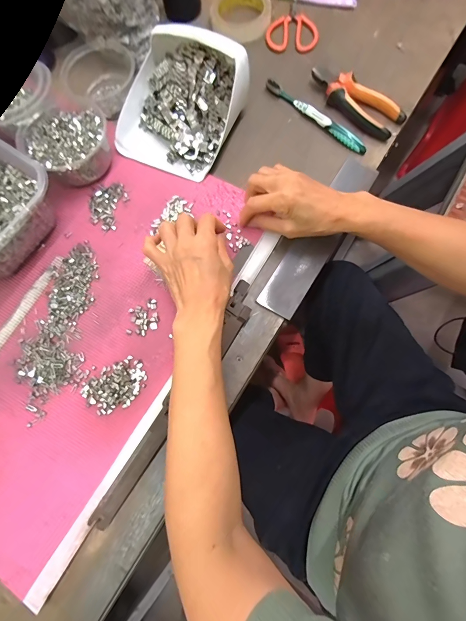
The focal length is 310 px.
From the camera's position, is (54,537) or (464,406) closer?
(54,537)

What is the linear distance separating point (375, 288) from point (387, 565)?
512mm

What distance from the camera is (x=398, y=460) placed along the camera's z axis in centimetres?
33.7

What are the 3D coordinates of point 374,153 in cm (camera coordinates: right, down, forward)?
(20.2, -22.4, 44.6)

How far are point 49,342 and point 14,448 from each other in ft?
0.407

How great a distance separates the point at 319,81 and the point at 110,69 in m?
0.326

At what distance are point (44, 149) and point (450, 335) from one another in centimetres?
79.3

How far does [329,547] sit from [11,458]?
15.41 inches

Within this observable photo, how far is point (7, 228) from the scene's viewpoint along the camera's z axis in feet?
1.221

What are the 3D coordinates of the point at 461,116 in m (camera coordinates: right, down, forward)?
(0.711, -0.602, 0.969)

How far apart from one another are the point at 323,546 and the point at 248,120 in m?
0.598

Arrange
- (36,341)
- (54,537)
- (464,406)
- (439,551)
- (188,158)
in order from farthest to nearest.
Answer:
1. (464,406)
2. (188,158)
3. (36,341)
4. (54,537)
5. (439,551)

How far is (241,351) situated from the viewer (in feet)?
1.264

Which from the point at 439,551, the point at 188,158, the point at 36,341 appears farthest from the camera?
the point at 188,158

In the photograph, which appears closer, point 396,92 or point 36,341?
point 36,341

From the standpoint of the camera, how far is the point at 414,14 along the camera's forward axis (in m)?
0.506

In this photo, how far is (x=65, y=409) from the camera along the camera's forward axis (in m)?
0.367

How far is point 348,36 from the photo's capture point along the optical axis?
0.509 meters

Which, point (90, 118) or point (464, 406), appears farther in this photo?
point (464, 406)

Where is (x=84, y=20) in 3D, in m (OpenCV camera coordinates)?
(-0.210, -0.410, 0.441)

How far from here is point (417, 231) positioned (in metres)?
0.338

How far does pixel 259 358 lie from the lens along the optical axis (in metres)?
0.384

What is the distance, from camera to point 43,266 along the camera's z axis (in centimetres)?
41.9
